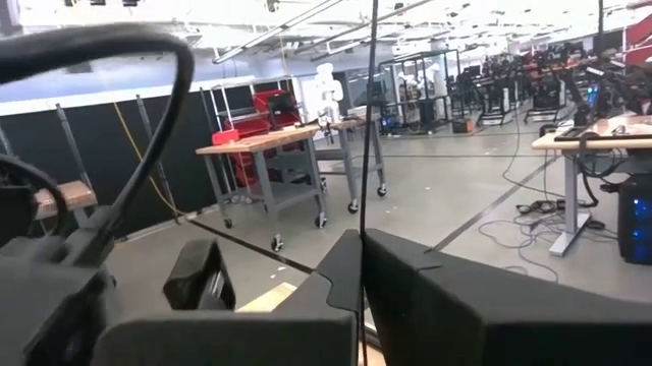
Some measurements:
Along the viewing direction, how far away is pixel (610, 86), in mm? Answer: 2030 millimeters.
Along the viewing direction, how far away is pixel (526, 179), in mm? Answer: 3519 millimeters.
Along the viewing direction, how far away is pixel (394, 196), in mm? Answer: 3809 millimeters.
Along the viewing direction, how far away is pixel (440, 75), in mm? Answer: 5737 millimeters.
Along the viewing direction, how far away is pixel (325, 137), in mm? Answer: 3721 millimeters.
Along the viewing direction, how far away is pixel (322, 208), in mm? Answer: 3473 millimeters.
